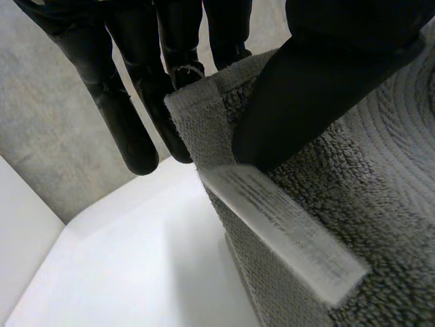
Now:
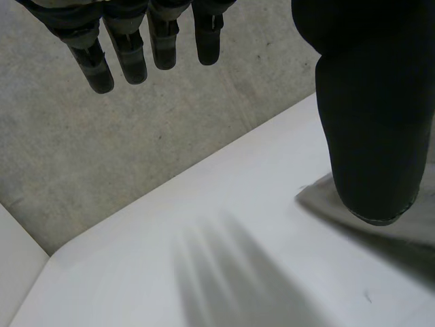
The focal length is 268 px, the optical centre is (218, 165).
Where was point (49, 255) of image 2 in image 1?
[64, 223]
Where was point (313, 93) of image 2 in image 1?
hidden
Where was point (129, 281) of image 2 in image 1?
[172, 253]
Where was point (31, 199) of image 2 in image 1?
[41, 156]
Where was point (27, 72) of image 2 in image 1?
out of view
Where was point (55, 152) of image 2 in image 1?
[66, 98]
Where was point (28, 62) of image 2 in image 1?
out of view
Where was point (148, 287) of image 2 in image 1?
[205, 262]
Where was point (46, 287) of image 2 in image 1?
[61, 259]
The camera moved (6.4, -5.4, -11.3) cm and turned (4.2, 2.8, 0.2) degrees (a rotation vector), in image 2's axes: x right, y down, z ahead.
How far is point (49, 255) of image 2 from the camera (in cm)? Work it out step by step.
Same point in image 1: (64, 223)
Lens distortion: small
Corrected for the turn = (64, 223) rotated by (-4.2, -2.8, -0.2) degrees = (43, 247)
Disparity in y = 247 - 255 = -8 px, too small to triangulate
Estimated depth ≈ 61.8 cm
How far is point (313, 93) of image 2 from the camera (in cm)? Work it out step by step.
Same point in image 1: hidden, so can't triangulate
Estimated depth ≈ 71.5 cm
